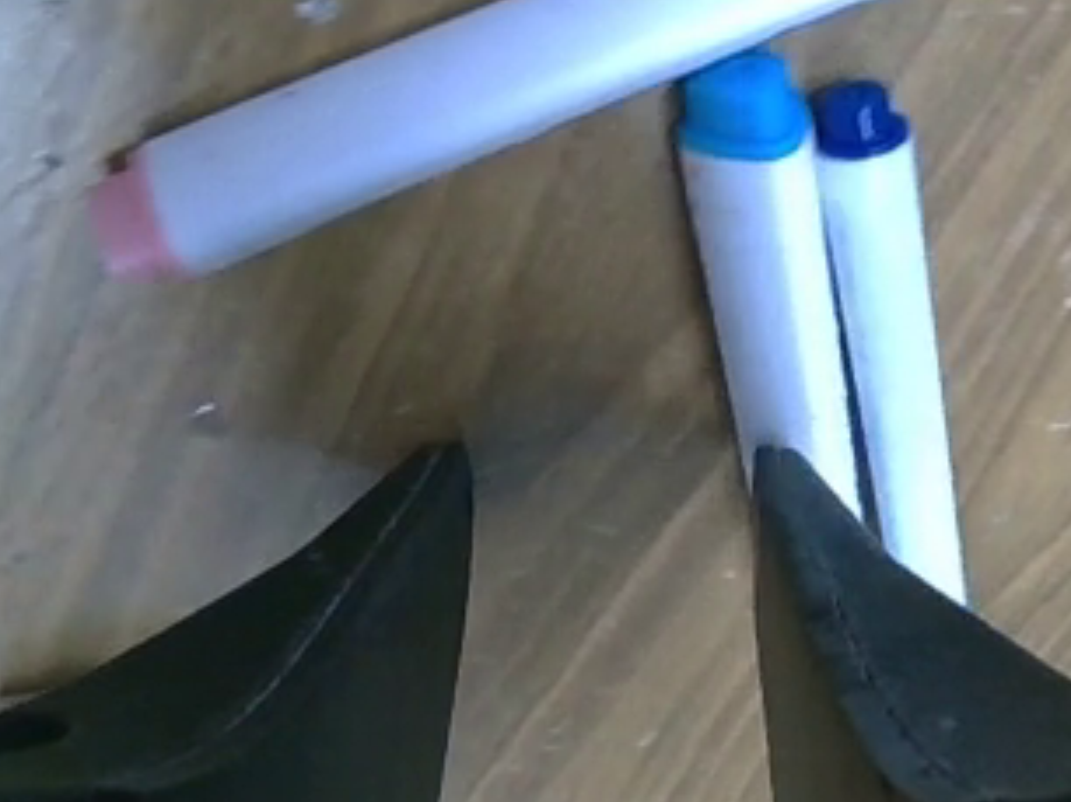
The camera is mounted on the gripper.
1. Would you mind estimating how wide the blue cap at pixel 740,106 is?
about 1.1 cm
2. How far is the marker at pixel 873,204 from where the picture was taken?
about 13.8 cm
3. please estimate depth for the blue cap at pixel 740,106
about 13.0 cm
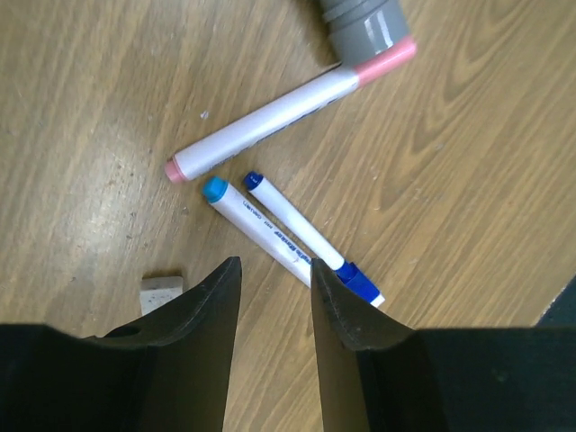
4. Would you mind estimating how wide the marker at pixel 212,150 is?
about 1.2 cm
5. How far is the marker at pixel 212,150 from where the picture was taken?
about 15.2 cm
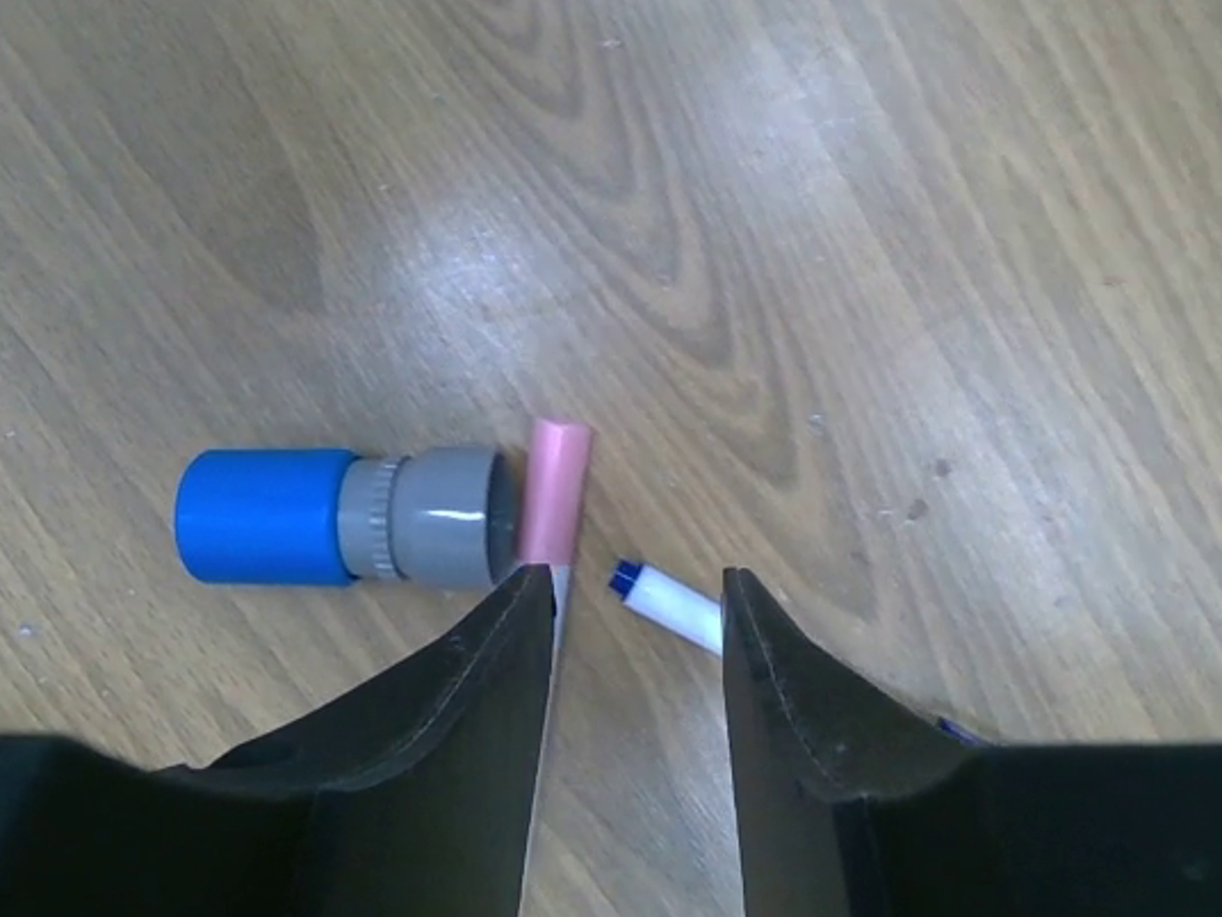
6. How far is the marker at pixel 655,596 from where the picture was taken?
about 19.1 cm
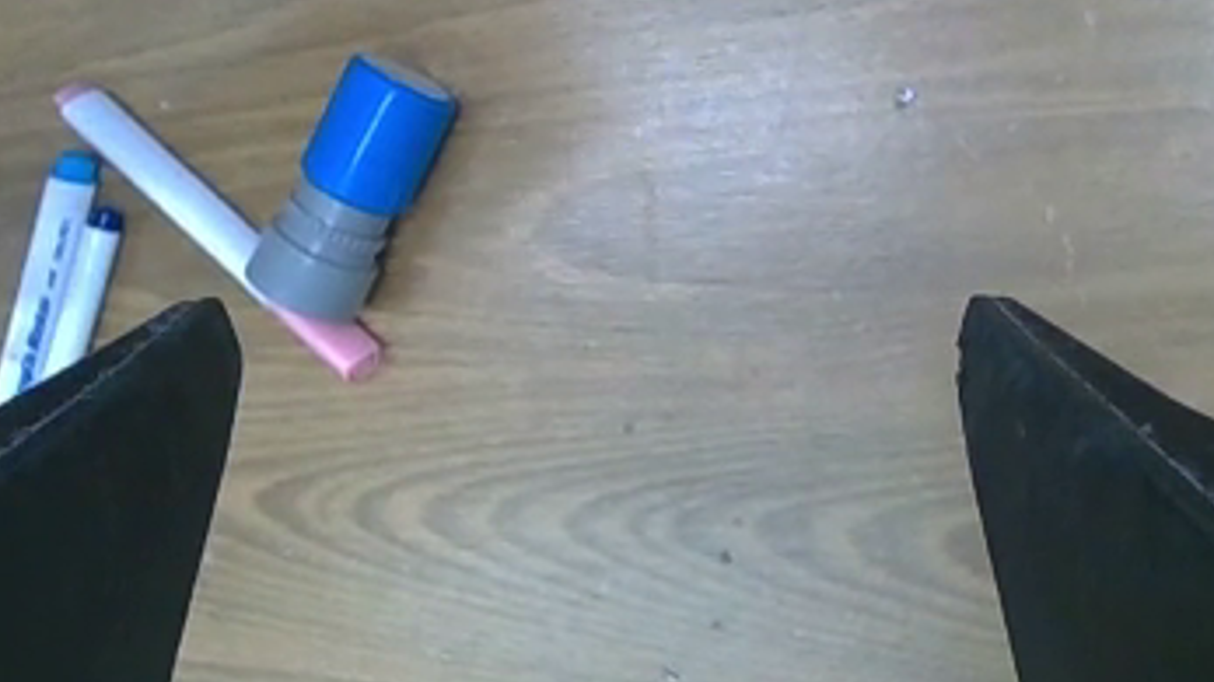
7. How far is the blue cap at pixel 383,124 from where the picture was taken?
about 31.9 cm
